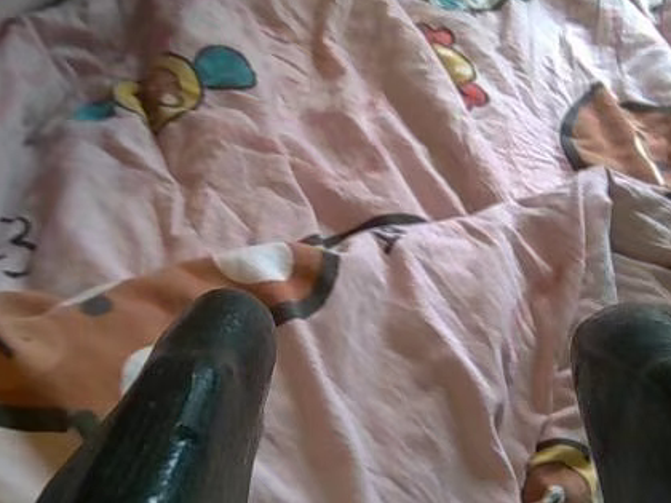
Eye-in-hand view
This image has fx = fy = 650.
[request] What's the camera's distance to point (422, 278)?
a: 365 millimetres
b: 836 millimetres
c: 1264 millimetres
d: 552 millimetres
[reply] a
[request] Under 570 millimetres from the camera, point (269, 249)?
a: No
b: Yes
[reply] b
[request] Does point (190, 398) fall at a range of less than 100 millimetres from the camera?
a: Yes
b: No
[reply] a
[request] I need the actual distance from point (580, 179) to point (422, 278), not the on-screen one.
a: 64 millimetres
b: 137 millimetres
[reply] b
[request] Along the viewing direction, how far away is point (432, 194)?
a: 318 millimetres
b: 1152 millimetres
c: 489 millimetres
d: 750 millimetres
[reply] c
[request] camera to point (117, 320) distance pls
a: 626 millimetres
b: 294 millimetres
[reply] b
[request] farther from camera: point (184, 50) than point (580, 179)?
a: Yes
b: No
[reply] a
